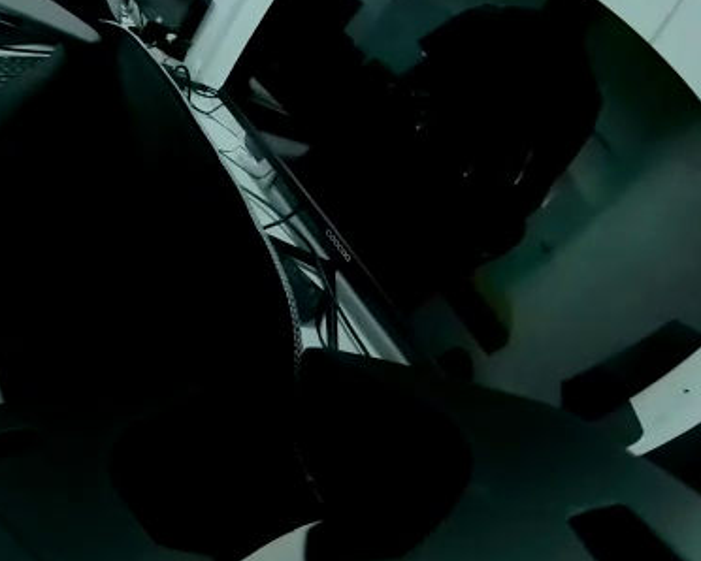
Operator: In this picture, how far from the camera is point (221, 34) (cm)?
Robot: Maybe 51.0 cm.
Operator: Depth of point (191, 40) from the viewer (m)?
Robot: 0.531 m or so.
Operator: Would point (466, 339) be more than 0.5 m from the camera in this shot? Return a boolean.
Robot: False
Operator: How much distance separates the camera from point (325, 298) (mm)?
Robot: About 386 mm.
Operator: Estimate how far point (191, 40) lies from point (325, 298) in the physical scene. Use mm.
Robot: Best guess: 812 mm.
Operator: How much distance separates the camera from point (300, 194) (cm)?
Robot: I'd say 32.5 cm.
